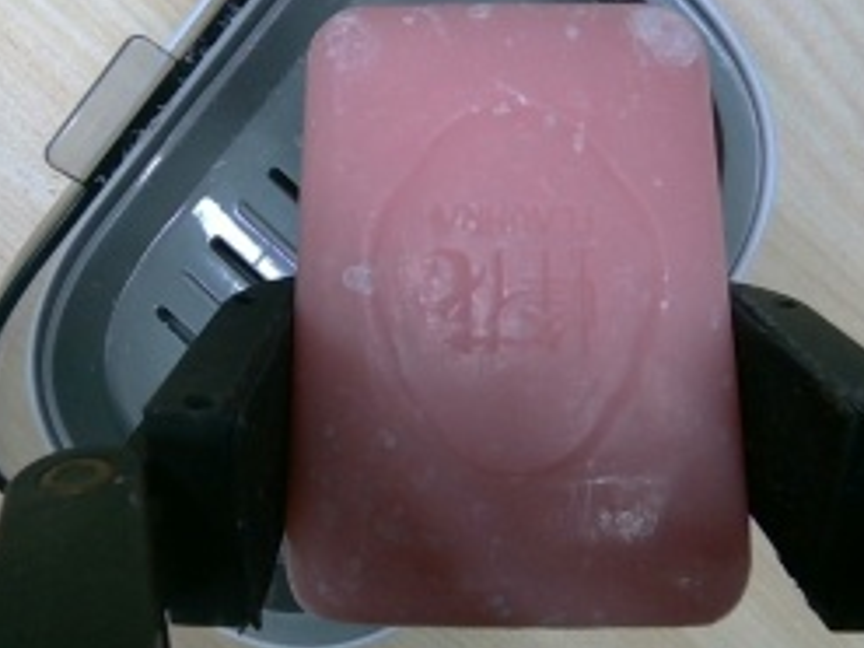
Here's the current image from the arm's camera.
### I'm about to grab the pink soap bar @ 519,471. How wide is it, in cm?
around 4.9 cm

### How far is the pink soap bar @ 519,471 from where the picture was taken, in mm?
around 84 mm

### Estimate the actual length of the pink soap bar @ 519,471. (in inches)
around 2.7 in

